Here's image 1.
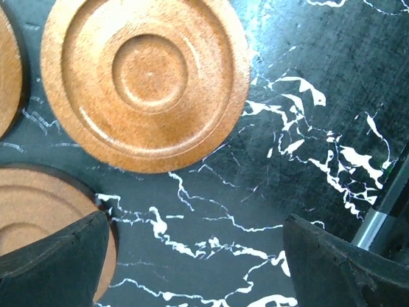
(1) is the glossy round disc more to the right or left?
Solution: Left
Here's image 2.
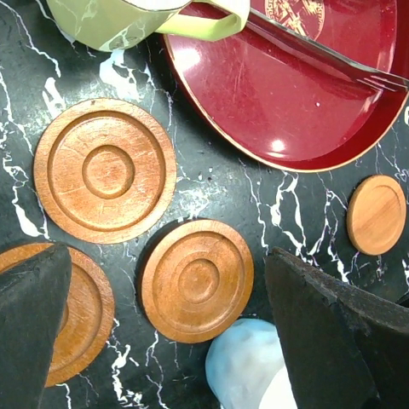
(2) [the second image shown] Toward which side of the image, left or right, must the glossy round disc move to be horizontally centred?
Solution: Right
